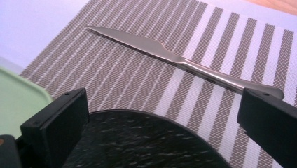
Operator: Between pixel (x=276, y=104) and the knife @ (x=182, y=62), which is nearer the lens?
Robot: It's pixel (x=276, y=104).
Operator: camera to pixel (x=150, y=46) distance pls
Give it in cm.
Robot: 18.2 centimeters, roughly.
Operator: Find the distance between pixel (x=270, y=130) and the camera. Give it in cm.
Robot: It's roughly 7.1 centimeters from the lens.
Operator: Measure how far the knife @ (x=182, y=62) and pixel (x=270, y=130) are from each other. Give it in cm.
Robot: It's about 10.9 centimeters.
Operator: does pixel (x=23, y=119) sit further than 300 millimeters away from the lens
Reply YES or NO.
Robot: NO
